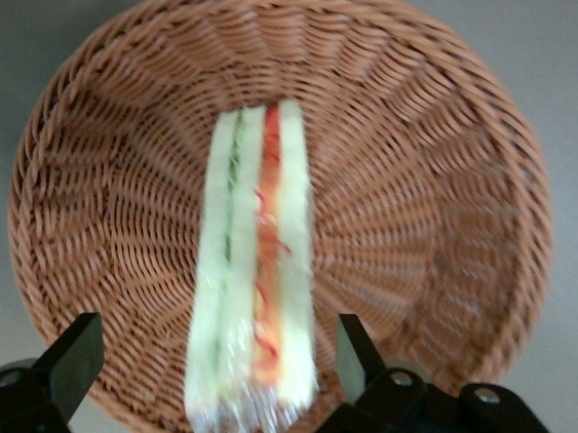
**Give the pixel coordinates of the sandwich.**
(x=255, y=249)

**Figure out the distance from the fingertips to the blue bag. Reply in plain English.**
I don't see any blue bag in this image.

